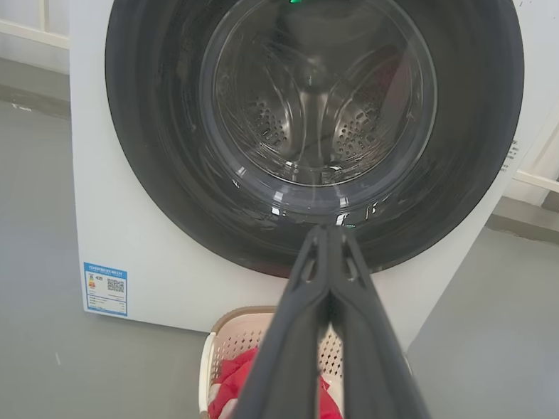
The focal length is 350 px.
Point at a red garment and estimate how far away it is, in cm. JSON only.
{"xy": [225, 388], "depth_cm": 46.1}
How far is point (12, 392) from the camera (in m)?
0.458
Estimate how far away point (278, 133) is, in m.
0.493
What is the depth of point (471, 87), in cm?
39.9
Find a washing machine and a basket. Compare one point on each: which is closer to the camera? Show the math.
Washing machine: at (320, 72), depth ≈ 44.6 cm
Basket: at (238, 331), depth ≈ 53.5 cm
Comparison: 44.6 < 53.5
Answer: washing machine
